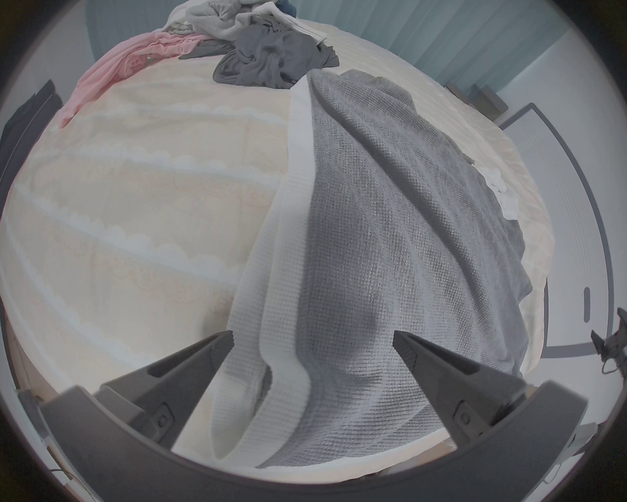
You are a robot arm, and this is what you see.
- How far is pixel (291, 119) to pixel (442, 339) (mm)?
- 266 mm.
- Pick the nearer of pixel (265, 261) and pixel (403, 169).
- Pixel (265, 261).
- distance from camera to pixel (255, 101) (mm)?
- 150 mm.
